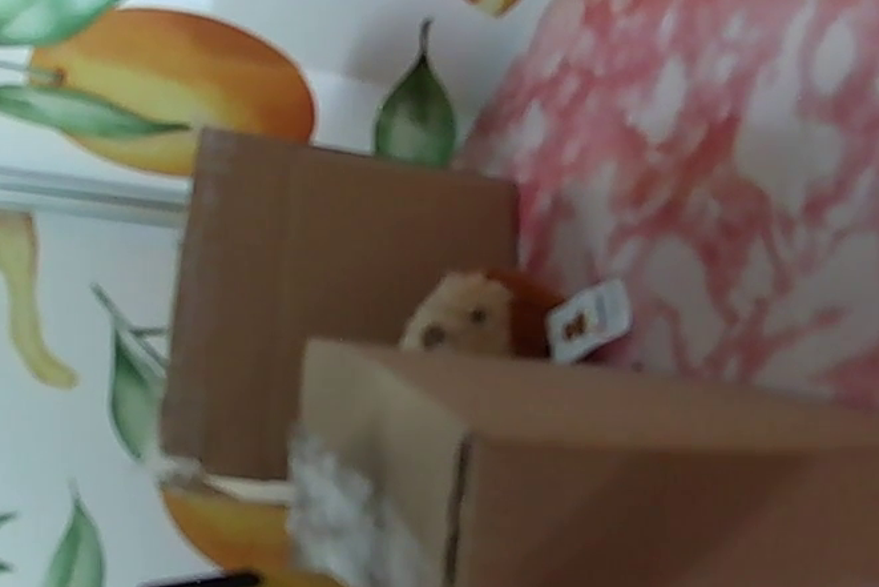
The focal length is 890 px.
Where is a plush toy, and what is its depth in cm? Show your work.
Pixel: (479, 310)
Edges: (420, 306), (547, 317)
Size in the image = √((547 - 420)² + (317 - 306)²) = 127 px
Physical size ≈ 7.2 cm
Distance from the camera = focal length × physical size / size in the image = 890 × 7.2 / 127 = 50.5 cm
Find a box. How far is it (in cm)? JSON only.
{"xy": [757, 551], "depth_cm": 19.7}
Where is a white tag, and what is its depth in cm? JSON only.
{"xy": [591, 320], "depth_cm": 48.1}
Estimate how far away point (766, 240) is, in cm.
34.7
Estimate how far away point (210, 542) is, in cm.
84.3
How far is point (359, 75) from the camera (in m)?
0.755
